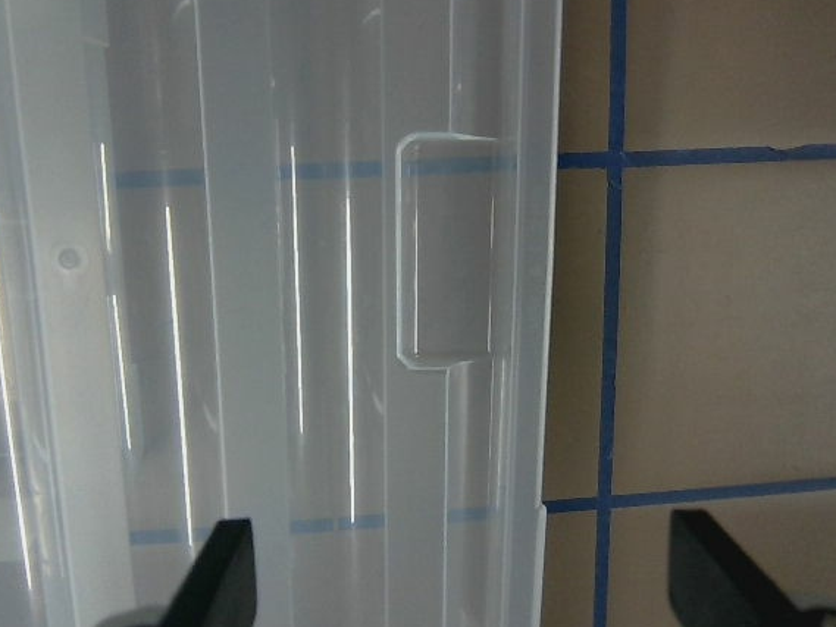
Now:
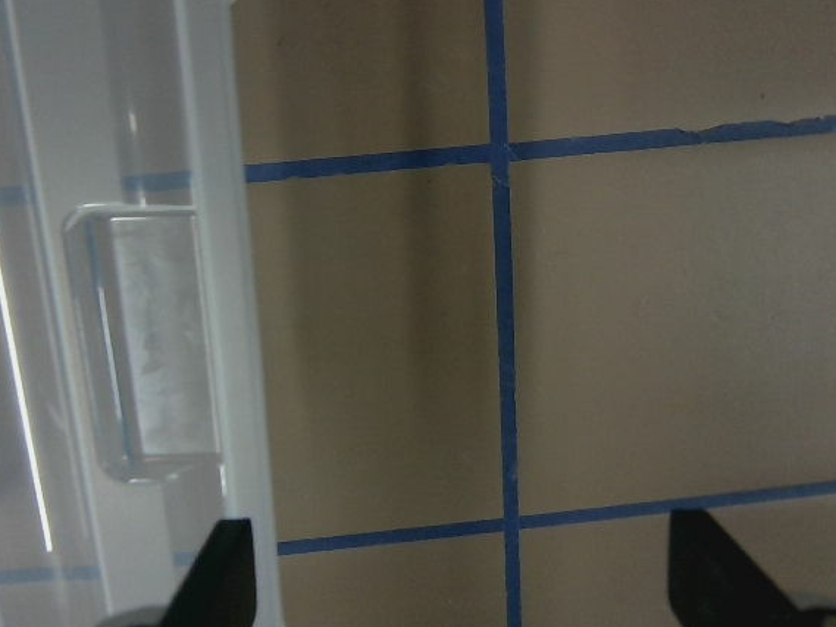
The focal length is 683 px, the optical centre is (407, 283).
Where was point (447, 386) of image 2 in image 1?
[555, 369]
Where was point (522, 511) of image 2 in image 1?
[614, 491]
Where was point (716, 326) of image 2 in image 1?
[794, 324]
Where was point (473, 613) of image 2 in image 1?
[563, 589]
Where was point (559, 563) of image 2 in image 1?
[644, 542]
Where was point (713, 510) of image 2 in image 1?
[784, 496]
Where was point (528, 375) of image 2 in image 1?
[627, 361]
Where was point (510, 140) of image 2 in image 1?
[625, 149]
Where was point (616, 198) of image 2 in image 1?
[713, 205]
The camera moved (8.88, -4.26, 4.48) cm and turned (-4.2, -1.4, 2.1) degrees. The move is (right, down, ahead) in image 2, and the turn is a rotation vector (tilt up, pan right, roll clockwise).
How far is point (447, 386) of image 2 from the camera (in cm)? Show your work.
Match in image 1: (555, 369)
Lens distortion: small
Without the rotation = (555, 369) rotated by (4.2, 1.4, -2.1) degrees = (574, 313)
Disparity in x = 574 - 447 = 127 px
Pixels from centre = 574 - 407 = 167 px
Depth = (focal length * move right - pixels from centre * move ahead) / disparity = (683 * 8.88 - 167 * 4.48) / 127 = (6065.04 - 748.16) / 127 = 5316.88 / 127 = 41.9 cm
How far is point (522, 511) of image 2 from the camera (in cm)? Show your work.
Match in image 1: (614, 491)
Lens distortion: small
Without the rotation = (614, 491) rotated by (4.2, 1.4, -2.1) degrees = (635, 431)
Disparity in x = 635 - 522 = 113 px
Pixels from centre = 635 - 407 = 228 px
Depth = (focal length * move right - pixels from centre * move ahead) / disparity = (683 * 8.88 - 228 * 4.48) / 113 = (6065.04 - 1021.44) / 113 = 5043.6 / 113 = 44.6 cm
